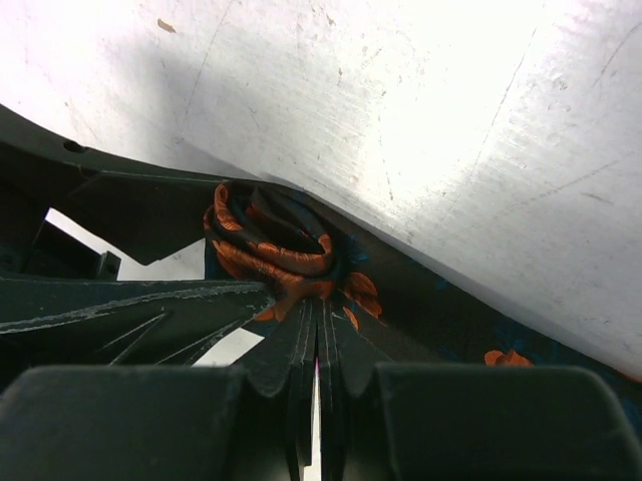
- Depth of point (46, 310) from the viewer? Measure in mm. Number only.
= 113
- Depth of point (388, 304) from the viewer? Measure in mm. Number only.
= 155
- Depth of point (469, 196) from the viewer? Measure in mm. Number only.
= 131
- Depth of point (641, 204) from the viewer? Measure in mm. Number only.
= 105
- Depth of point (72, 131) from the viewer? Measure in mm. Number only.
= 268
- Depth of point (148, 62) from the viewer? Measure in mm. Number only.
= 197
